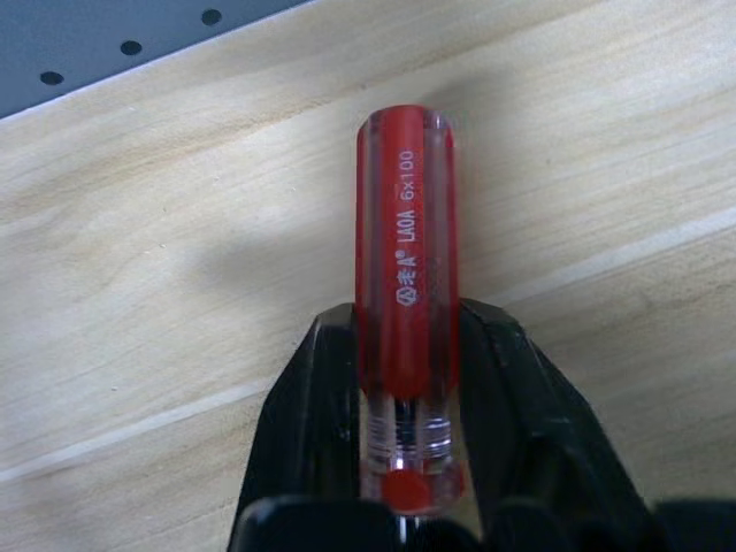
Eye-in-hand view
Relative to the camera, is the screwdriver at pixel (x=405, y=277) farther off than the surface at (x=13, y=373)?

Nope

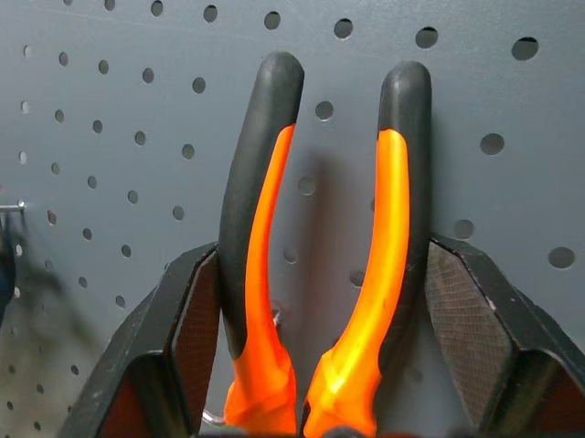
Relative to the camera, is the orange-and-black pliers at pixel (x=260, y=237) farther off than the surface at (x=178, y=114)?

Nope

